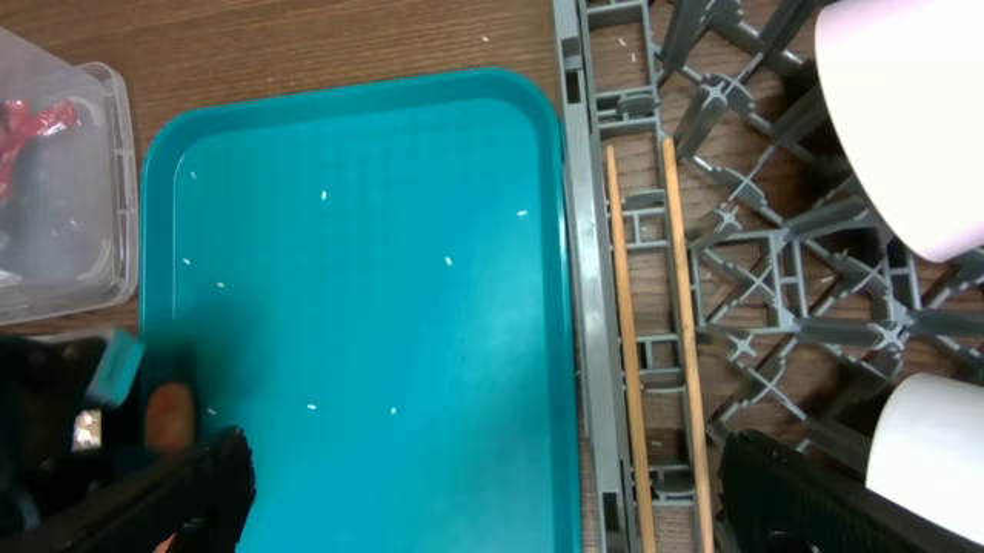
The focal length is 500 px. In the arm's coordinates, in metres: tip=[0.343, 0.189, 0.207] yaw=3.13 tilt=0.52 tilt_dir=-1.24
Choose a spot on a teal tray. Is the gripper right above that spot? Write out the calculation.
Teal tray: pixel (357, 283)
Where the gripper would land: (555, 353)
Gap right in the picture ~ -0.129 m
Gap up in the picture ~ 0.042 m
Picture right, in the arm's axes = (cos(yaw), sin(yaw)) = (cos(3.13), sin(3.13)) = (-1.000, 0.012)
Picture up, in the arm's axes = (-sin(yaw), cos(yaw)) = (-0.012, -1.000)
Move = gap right * picture right + gap up * picture up = -0.129 * (-1.000, 0.012) + 0.042 * (-0.012, -1.000) = (0.128, -0.044) m
New position = tip + move = (0.343, 0.189) + (0.128, -0.044) = (0.471, 0.145) m
Length of the move = sqrt(0.128**2 + (-0.044)**2) = 0.135 m
Lined up (within 0.02 m)? 0.135 >= 0.02, so no
